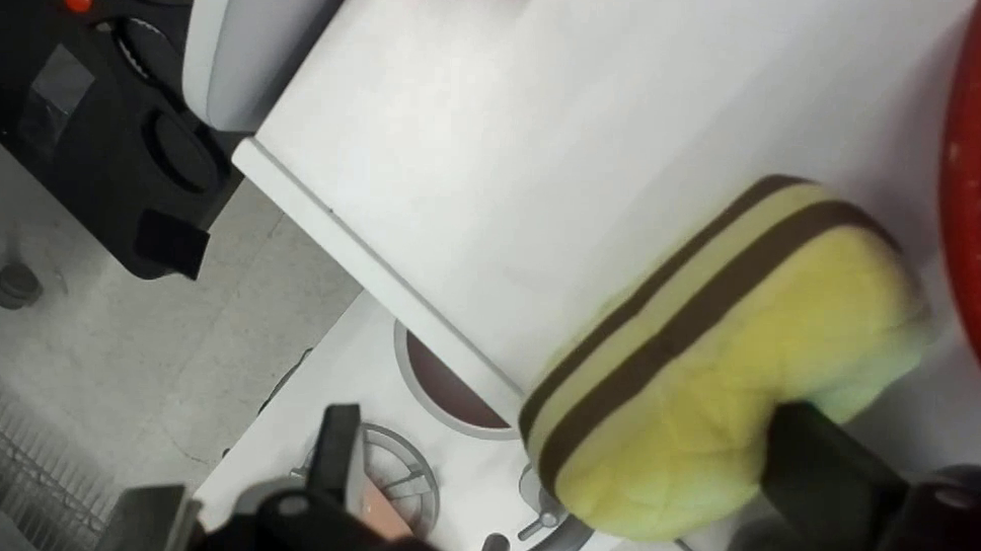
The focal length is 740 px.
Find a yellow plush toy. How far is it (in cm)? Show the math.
Location: (774, 316)
Endpoints: (557, 497), (886, 233)
Apparent span = sqrt((886 - 557)**2 + (497 - 233)**2) = 422 px
Physical span ~ 8.3 cm
Distance = focal length * physical span / apparent span = 740 * 8.3 / 422 = 14.6 cm
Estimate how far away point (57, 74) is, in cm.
37.2
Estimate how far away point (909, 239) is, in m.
0.174
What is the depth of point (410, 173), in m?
0.203
